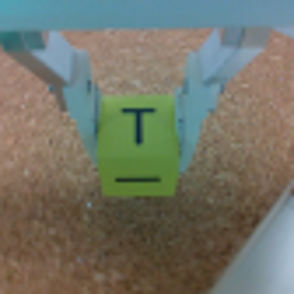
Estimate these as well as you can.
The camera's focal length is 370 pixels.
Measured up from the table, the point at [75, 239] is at 0.0 centimeters.
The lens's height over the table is 18.6 centimeters.
